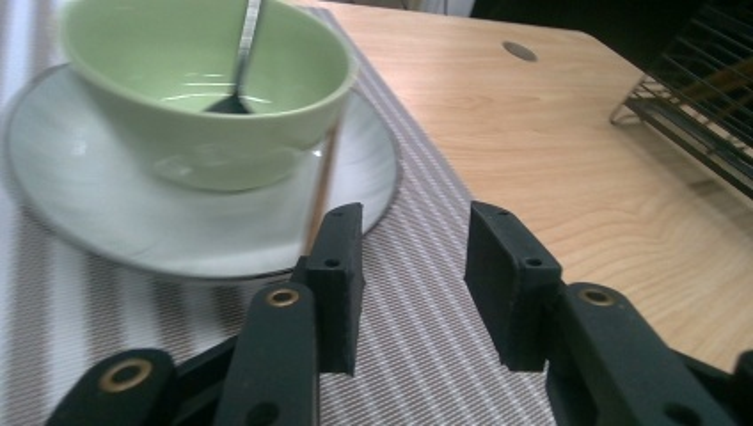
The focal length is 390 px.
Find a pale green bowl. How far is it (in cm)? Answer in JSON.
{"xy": [150, 48], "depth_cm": 19.4}
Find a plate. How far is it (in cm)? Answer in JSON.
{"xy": [176, 231], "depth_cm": 17.5}
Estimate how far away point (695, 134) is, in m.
0.371
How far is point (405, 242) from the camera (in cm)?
22.1
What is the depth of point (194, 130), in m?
0.137
